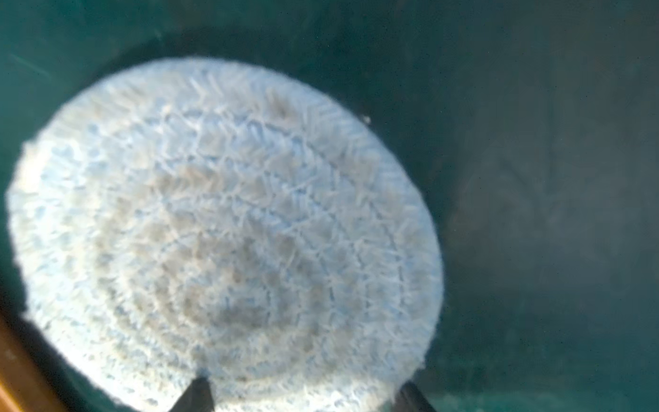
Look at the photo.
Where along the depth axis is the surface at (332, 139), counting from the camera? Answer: 6.4 centimeters
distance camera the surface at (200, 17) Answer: 5.6 centimeters
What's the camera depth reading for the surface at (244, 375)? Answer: 8.4 centimeters
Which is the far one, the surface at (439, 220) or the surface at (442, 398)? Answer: the surface at (442, 398)
